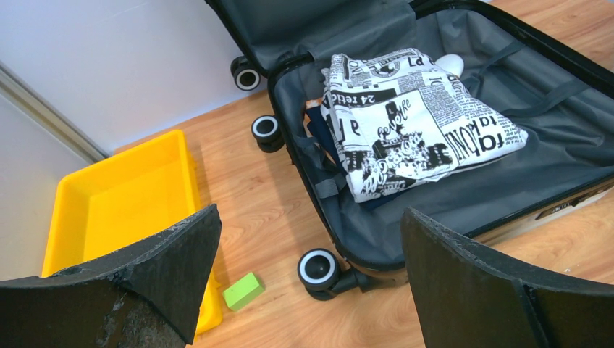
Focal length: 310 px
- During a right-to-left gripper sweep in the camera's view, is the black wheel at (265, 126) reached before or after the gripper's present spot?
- after
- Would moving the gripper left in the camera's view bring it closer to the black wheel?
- yes
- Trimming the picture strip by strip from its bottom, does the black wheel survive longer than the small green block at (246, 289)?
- yes
